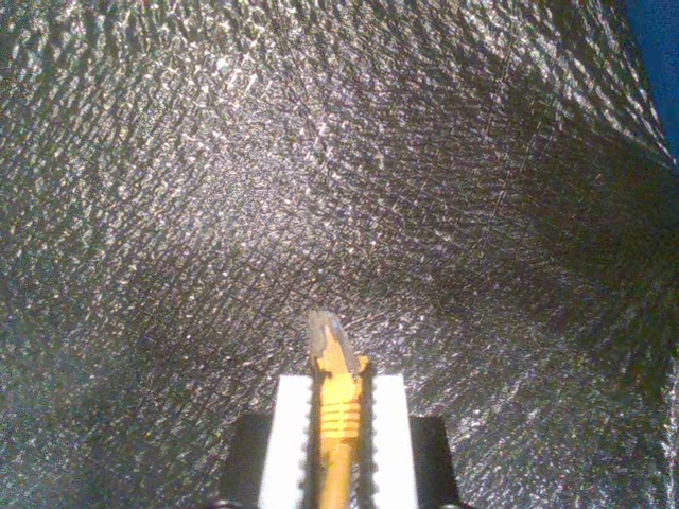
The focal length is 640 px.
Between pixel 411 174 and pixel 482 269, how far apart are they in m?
0.065

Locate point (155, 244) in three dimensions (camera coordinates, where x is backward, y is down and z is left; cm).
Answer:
(-33.3, -0.4, 9.9)

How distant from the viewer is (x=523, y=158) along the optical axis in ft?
1.208

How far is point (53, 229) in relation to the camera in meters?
0.328

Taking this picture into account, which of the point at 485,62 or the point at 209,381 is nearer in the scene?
the point at 209,381

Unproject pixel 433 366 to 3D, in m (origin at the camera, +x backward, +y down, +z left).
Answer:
(-0.341, 0.060, -0.045)

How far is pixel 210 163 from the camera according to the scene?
342 mm

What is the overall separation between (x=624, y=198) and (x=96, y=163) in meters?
0.291

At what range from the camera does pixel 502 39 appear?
0.375 m

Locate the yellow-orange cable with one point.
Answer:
[337,407]

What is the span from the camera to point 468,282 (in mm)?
352

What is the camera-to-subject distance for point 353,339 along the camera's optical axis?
0.338 metres

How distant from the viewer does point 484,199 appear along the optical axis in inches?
14.22

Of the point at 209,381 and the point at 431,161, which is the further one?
the point at 431,161

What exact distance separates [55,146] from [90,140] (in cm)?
1.7

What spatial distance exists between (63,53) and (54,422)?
18.8cm

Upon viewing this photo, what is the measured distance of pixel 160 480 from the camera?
1.031ft
